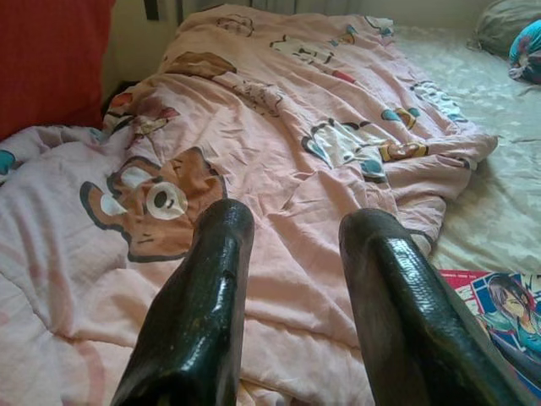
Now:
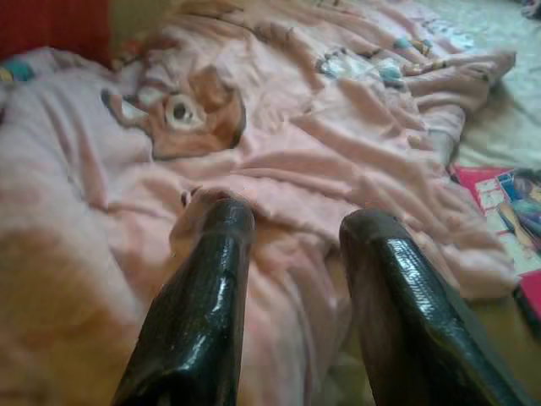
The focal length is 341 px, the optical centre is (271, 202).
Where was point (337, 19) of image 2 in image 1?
[328, 82]
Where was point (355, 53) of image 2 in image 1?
[343, 124]
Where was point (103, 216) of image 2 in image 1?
[67, 351]
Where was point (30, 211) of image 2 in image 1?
out of view
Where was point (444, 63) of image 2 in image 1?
[426, 149]
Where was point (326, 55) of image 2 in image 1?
[313, 128]
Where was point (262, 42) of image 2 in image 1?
[251, 109]
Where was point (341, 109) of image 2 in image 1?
[320, 209]
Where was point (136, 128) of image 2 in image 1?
[113, 230]
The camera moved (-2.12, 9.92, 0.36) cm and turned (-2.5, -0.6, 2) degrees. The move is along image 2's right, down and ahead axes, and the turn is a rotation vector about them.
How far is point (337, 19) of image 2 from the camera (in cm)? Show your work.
Match in image 1: (328, 82)
Lens distortion: small
Without the rotation = (328, 82) rotated by (2.5, 0.6, -2) degrees = (328, 63)
Shift in y = 63 - 19 = 44 px
Pixels from centre = 63 - 202 = -139 px
Depth = (focal length × move down - pixels from centre × move ahead) / shift = (341 × 9.92 - (-139) × 0.36) / 44 = (3382.72 - (-50.04)) / 44 = 3432.76 / 44 = 78.0 cm
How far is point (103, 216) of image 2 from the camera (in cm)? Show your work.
Match in image 1: (67, 351)
Lens distortion: small
Without the rotation = (67, 351) rotated by (2.5, 0.6, -2) degrees = (80, 340)
Shift in y = 340 - 216 = 124 px
Pixels from centre = 340 - 202 = 138 px
Depth = (focal length × move down - pixels from centre × move ahead) / shift = (341 × 9.92 - 138 × 0.36) / 124 = (3382.72 - 49.68) / 124 = 3333.04 / 124 = 26.9 cm
